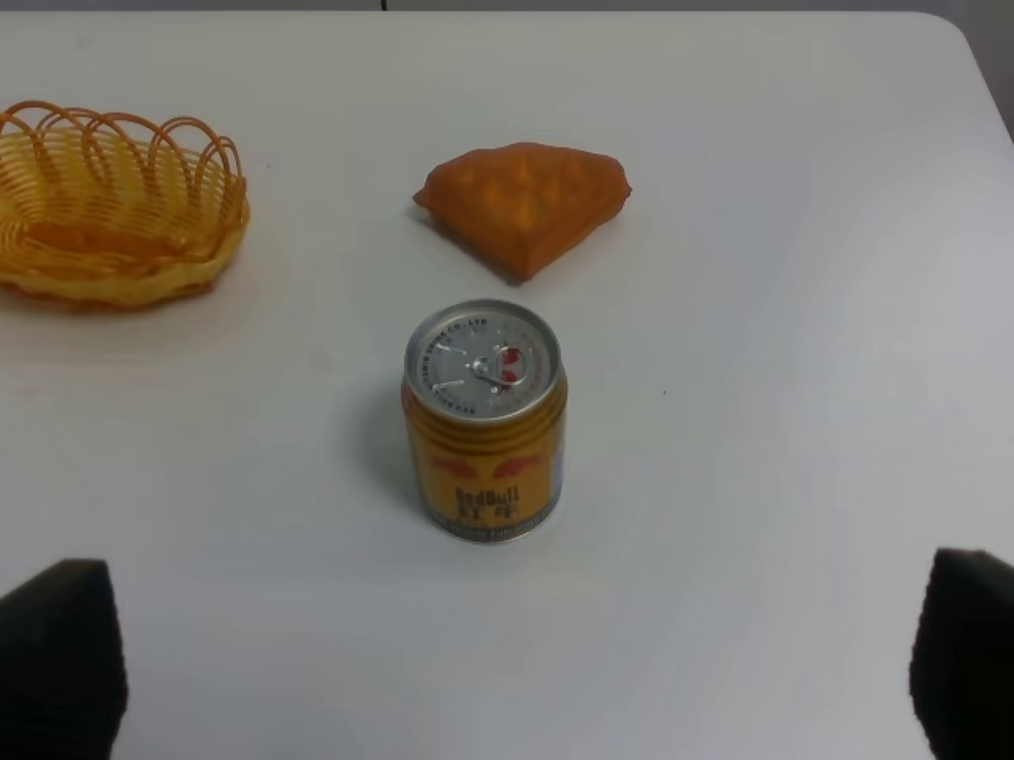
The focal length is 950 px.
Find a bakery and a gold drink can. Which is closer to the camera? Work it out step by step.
Bakery: pixel (523, 205), depth ≈ 48.7 cm
Gold drink can: pixel (484, 418), depth ≈ 34.7 cm
Depths: 34.7 < 48.7
Answer: gold drink can
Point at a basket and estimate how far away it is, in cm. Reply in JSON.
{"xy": [119, 262], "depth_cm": 49.8}
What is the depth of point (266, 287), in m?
0.50
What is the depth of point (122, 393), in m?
0.46
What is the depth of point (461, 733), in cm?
35.8
